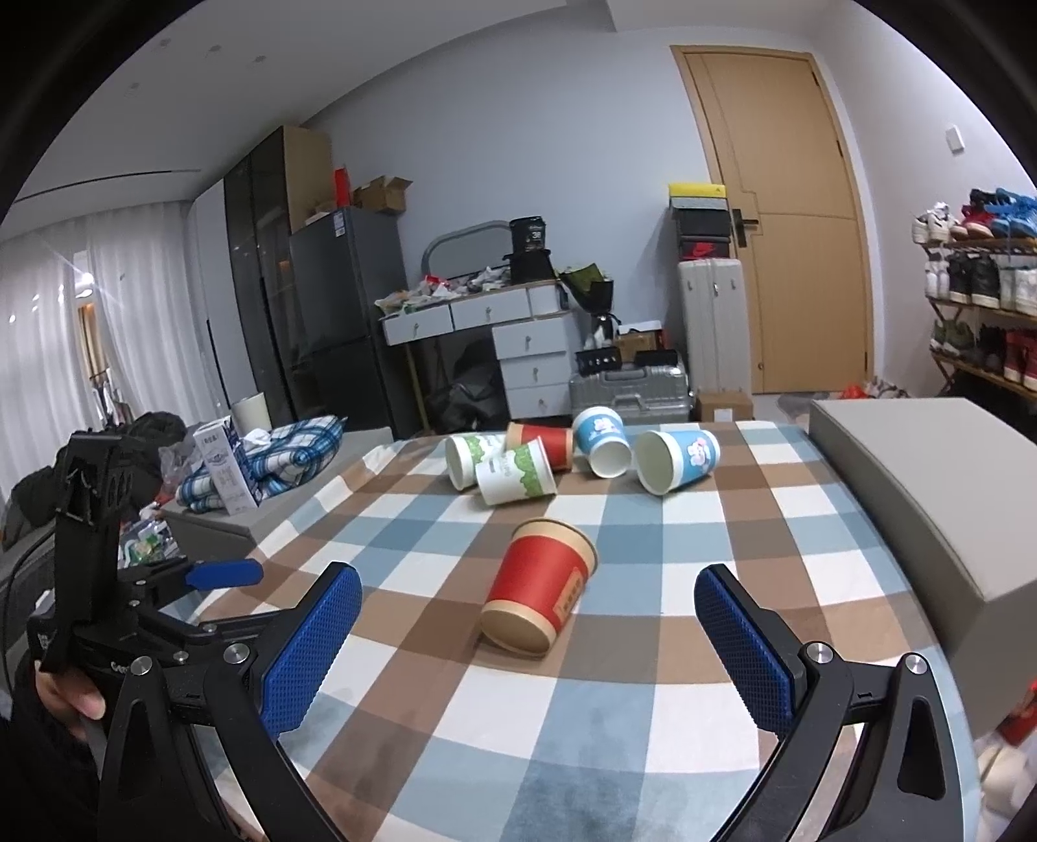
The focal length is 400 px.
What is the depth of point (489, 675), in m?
0.236
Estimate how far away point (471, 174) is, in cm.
189.2
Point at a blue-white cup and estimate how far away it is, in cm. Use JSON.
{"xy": [678, 457], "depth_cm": 38.9}
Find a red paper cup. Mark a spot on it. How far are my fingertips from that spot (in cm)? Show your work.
Where the fingertips would meet: at (533, 560), depth: about 12.9 cm
Red paper cup: at (549, 562), depth: about 26.0 cm
Forward = object depth - fingertip depth = 26.0 - 12.9 = 13.1 cm
Right of the fingertips: about 1.2 cm
Down from the fingertips: about 3.9 cm
Straight-line distance = sqrt(forward^2 + right^2 + down^2) = sqrt(13.1^2 + 1.2^2 + 3.9^2) = 13.7 cm
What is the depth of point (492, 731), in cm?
19.4
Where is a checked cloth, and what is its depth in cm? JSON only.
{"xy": [430, 735], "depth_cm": 19.3}
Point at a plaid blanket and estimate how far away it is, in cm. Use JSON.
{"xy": [300, 451], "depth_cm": 48.1}
